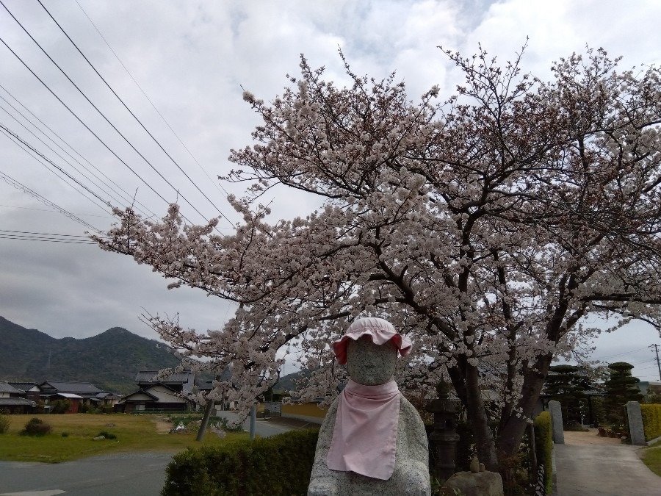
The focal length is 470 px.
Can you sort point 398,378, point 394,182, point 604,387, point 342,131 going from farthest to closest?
1. point 604,387
2. point 398,378
3. point 342,131
4. point 394,182

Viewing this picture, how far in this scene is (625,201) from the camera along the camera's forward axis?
6.19 meters

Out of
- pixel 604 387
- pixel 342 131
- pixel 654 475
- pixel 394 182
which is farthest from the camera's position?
pixel 604 387

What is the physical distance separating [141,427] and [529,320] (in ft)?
81.8

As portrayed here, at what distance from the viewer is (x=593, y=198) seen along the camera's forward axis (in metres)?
5.86

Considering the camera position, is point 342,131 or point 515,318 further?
point 515,318

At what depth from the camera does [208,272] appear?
6.43 metres

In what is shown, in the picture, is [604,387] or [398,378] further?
[604,387]

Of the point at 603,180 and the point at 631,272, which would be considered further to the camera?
the point at 631,272

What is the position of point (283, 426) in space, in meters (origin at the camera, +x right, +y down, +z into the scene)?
(-2.62, 9.86, 25.69)

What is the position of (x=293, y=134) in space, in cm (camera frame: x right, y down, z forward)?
(-49, -150, 615)

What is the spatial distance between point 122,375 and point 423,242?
8511cm

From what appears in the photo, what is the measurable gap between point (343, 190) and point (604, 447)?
49.6ft

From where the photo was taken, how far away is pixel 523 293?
8867mm

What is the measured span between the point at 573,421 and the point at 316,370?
2295 centimetres

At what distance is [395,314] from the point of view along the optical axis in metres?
7.75

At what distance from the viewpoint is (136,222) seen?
22.4ft

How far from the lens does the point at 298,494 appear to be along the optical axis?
6.03 m

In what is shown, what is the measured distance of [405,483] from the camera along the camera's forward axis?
3.15m

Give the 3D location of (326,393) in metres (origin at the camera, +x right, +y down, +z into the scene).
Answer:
(-0.06, 2.19, 7.00)

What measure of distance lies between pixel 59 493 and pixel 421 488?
9.35m

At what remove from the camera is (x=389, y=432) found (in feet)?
11.2

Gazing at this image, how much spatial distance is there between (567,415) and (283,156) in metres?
24.1
